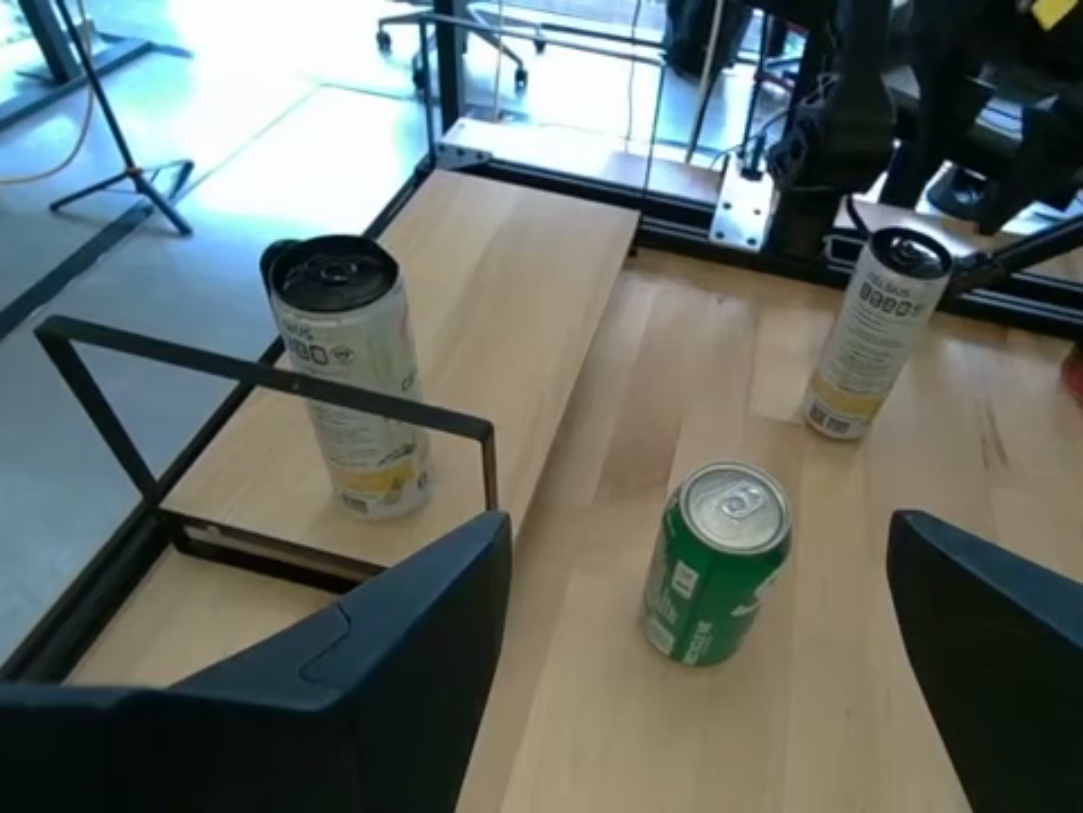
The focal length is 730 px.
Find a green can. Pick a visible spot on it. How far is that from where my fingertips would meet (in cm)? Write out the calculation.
Where the fingertips would meet: pixel (692, 542), depth ≈ 11.0 cm
Green can: pixel (720, 552), depth ≈ 33.7 cm
Ahead = object depth - fingertip depth = 33.7 - 11.0 = 22.7 cm
Right of the fingertips ≈ 3.4 cm
Down from the fingertips ≈ 4.4 cm
Distance = sqrt(ahead^2 + right^2 + down^2) = sqrt(22.7^2 + 3.4^2 + 4.4^2) = 23.4 cm
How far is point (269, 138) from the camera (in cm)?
243.7
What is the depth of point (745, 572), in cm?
34.3
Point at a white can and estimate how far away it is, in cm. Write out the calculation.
Location: (901, 269)
Edges: (838, 316), (909, 351)
Span in pixels = sqrt((909 - 838)^2 + (351 - 316)^2) = 79 px
Physical span ≈ 5.1 cm
Depth = focal length * physical span / span in pixels = 730 * 5.1 / 79 = 47.1 cm
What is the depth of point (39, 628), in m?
0.383
